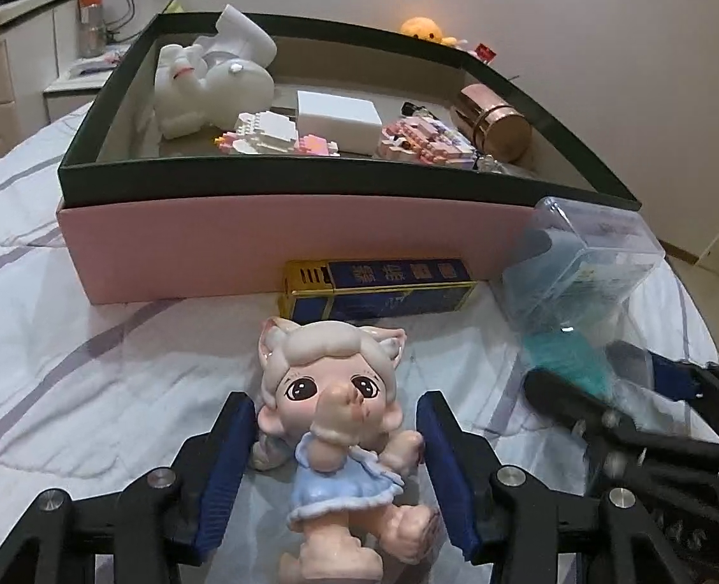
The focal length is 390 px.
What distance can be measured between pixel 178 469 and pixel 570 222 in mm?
157

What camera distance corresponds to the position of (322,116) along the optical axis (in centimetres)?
20.4

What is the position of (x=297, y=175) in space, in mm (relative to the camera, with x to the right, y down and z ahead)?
(-18, -35, 114)

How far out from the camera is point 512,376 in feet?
0.509

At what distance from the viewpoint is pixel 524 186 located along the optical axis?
14.6 centimetres

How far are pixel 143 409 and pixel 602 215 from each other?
0.655 ft

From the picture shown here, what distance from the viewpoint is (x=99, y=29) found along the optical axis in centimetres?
85.4

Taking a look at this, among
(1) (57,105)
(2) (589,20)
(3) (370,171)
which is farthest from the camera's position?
(2) (589,20)

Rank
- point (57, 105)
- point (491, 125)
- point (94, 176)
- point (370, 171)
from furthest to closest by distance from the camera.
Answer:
point (57, 105) → point (491, 125) → point (370, 171) → point (94, 176)

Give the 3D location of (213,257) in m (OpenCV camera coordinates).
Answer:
(-0.050, -0.012, 0.127)

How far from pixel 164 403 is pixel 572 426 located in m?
0.140

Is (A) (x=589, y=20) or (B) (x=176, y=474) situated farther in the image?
(A) (x=589, y=20)

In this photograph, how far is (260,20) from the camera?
24.7 cm

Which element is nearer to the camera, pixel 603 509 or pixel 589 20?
pixel 603 509

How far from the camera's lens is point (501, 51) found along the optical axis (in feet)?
3.960

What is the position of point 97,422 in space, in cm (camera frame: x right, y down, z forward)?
(-8.0, 4.0, 9.6)

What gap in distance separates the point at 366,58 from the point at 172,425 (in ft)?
1.041

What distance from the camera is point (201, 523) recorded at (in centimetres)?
6.2

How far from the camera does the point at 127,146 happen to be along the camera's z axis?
165 mm

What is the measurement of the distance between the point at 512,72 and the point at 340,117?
1444 millimetres

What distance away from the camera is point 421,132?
0.217 meters

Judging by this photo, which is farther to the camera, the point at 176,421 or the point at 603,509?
the point at 176,421

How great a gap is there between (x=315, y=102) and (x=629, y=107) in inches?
74.32
